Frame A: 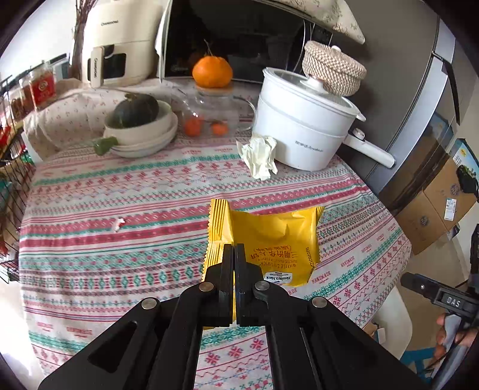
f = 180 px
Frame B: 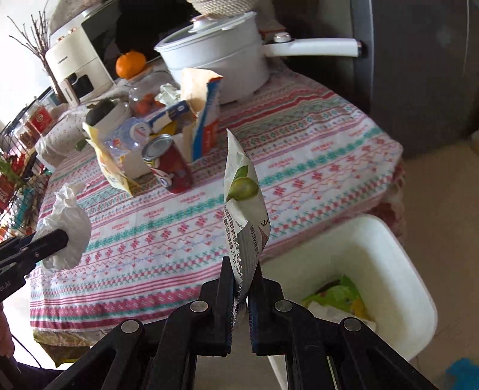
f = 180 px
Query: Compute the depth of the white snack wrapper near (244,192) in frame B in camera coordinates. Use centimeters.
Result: 9.8
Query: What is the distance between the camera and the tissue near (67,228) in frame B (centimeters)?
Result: 13.4
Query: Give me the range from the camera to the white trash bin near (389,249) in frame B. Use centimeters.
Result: 24.3
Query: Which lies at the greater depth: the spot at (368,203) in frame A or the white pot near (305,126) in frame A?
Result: spot at (368,203) in frame A
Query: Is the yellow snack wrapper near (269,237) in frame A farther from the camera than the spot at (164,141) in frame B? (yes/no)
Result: No.
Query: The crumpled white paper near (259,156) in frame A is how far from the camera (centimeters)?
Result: 32.6
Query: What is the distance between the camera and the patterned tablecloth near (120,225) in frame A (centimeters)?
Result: 22.7
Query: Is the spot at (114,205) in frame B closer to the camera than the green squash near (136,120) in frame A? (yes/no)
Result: No.
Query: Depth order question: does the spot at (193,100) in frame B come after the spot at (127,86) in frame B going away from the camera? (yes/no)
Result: No.
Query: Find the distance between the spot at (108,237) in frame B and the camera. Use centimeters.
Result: 31.2
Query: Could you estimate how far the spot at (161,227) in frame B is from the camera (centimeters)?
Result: 29.6
